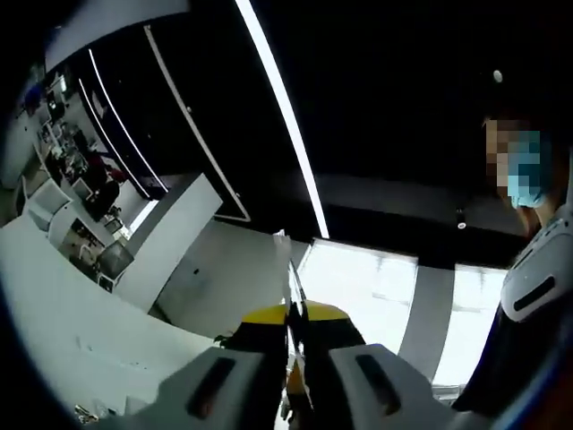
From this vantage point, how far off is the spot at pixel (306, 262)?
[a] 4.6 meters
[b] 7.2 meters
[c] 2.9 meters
[c] 2.9 meters

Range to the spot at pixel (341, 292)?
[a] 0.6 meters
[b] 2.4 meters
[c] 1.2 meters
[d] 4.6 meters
[b] 2.4 meters

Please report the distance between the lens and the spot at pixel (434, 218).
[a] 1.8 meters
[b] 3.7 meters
[a] 1.8 meters

